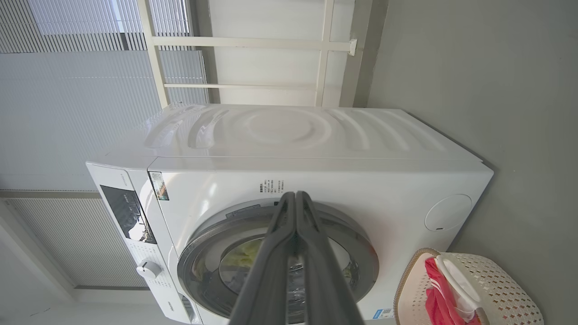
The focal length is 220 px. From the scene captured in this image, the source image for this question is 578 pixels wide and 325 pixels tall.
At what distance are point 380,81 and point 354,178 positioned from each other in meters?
0.63

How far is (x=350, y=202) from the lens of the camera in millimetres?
422

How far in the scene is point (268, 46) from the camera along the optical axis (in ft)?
2.97

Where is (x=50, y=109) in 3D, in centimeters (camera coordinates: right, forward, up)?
(-124.4, 107.1, 27.3)

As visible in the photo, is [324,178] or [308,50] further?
[308,50]

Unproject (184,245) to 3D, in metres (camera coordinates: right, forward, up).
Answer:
(-0.229, 0.471, -0.179)

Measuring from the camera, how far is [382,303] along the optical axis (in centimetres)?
62.7

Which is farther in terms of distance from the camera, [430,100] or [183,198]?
[430,100]

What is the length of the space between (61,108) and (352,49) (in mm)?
1465

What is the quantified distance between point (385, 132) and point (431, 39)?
0.33m

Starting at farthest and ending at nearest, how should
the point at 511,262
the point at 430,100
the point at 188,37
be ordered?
the point at 188,37 > the point at 430,100 > the point at 511,262

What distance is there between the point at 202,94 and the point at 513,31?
3.461ft

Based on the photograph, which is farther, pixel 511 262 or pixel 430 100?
pixel 430 100

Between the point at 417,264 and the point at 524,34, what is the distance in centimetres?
47.4

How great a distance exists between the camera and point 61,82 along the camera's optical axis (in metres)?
1.01

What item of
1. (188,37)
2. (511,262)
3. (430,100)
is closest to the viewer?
(511,262)

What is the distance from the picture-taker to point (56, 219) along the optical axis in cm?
140.9

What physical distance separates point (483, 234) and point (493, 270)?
0.309 ft

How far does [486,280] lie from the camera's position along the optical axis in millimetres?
349

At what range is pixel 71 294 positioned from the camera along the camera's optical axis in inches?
68.34

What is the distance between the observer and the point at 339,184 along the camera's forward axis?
1.305ft

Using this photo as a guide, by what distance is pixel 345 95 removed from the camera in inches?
40.66

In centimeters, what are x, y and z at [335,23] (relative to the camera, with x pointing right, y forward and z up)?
(19.7, 95.9, 61.3)
